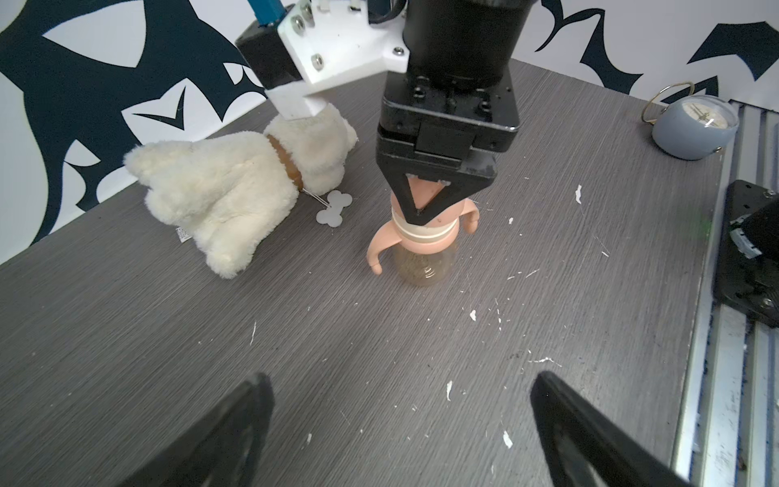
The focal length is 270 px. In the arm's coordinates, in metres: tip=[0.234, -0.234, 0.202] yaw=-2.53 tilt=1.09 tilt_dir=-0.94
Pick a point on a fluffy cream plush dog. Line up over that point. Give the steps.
Fluffy cream plush dog: at (219, 189)
Where the gripper would land: (405, 422)
Gap right in the picture: about -0.185 m
Gap up in the picture: about 0.184 m
Picture right, in the arm's axes = (cos(yaw), sin(yaw)) = (cos(-2.53), sin(-2.53)) = (-0.819, -0.574)
Picture up, in the arm's axes = (-sin(yaw), cos(yaw)) = (0.574, -0.819)
Move = gap right * picture right + gap up * picture up = -0.185 * (-0.819, -0.574) + 0.184 * (0.574, -0.819) = (0.257, -0.045) m
New position = tip + move = (0.234, -0.234) + (0.257, -0.045) = (0.491, -0.279) m
Length of the move = sqrt(0.257^2 + (-0.045)^2) = 0.261 m
Lined up before moving (within 0.02 m)? 0.261 >= 0.02, so no
